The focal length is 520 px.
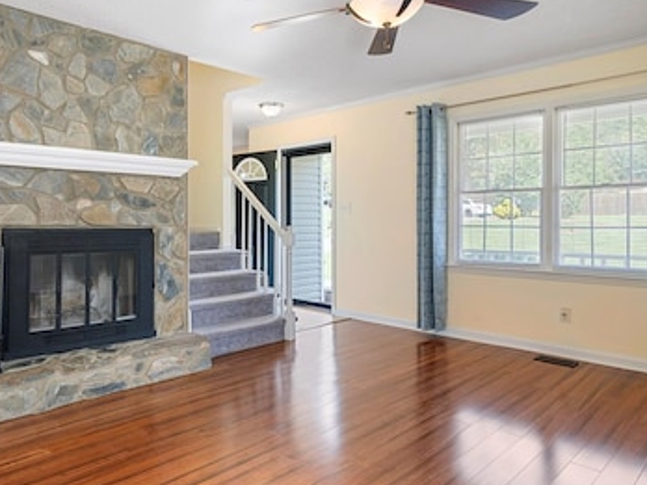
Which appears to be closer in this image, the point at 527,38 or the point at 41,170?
the point at 41,170

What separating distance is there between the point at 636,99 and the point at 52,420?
4.87m

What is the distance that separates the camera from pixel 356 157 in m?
6.26

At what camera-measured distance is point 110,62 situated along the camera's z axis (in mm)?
3882

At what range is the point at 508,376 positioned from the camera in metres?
4.02

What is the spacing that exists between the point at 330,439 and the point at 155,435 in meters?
0.97

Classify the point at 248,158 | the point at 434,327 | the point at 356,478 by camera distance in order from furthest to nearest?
the point at 248,158 → the point at 434,327 → the point at 356,478

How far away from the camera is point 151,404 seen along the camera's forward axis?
331 centimetres

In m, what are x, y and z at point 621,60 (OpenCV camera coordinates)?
(2.42, -1.47, 4.31)

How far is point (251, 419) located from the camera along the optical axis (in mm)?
3088

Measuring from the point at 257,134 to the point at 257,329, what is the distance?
3.60 metres

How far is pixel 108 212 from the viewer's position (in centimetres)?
387

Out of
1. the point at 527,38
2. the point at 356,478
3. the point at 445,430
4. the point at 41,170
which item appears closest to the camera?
the point at 356,478

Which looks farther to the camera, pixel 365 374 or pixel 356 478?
pixel 365 374

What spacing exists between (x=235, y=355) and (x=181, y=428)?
63.9 inches

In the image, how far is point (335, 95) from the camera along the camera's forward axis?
19.4 ft

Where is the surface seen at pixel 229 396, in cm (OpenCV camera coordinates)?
(-65, 106, 348)

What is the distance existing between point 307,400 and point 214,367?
1093 mm

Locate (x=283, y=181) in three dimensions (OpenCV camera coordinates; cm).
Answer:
(-58, -86, 728)

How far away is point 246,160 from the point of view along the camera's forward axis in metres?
7.24

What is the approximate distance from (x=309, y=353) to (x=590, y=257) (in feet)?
8.51

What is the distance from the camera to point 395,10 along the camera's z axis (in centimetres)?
261
